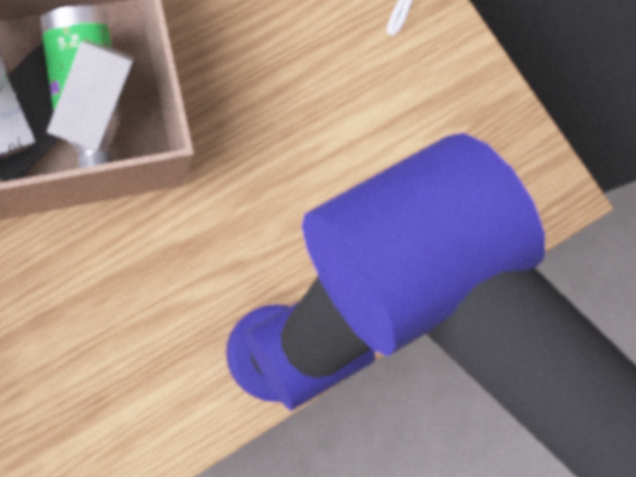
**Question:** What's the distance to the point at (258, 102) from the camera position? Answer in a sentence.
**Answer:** Relative to the camera, the point at (258, 102) sits at a depth of 0.833m.

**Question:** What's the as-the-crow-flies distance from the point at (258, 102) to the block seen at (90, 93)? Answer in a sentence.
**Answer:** The point at (258, 102) and the block seen at (90, 93) are 0.213m apart.

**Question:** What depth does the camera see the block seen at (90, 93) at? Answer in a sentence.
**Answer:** The camera is separated from the block seen at (90, 93) by 0.659m.

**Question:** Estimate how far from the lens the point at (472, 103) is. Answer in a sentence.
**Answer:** The depth of the point at (472, 103) is 0.882m.

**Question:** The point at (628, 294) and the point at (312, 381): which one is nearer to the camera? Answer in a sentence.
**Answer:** Of the point at (628, 294) and the point at (312, 381), the lower depth value goes to the point at (312, 381).

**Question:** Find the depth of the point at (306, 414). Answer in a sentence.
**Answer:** In camera coordinates, the point at (306, 414) has a depth of 1.515m.

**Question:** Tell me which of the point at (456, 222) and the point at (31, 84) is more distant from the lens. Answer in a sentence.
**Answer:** For the point at (456, 222) versus the point at (31, 84), the deeper object is the point at (31, 84).

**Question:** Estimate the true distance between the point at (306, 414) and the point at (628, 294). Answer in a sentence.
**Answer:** The distance from the point at (306, 414) to the point at (628, 294) is 0.638m.

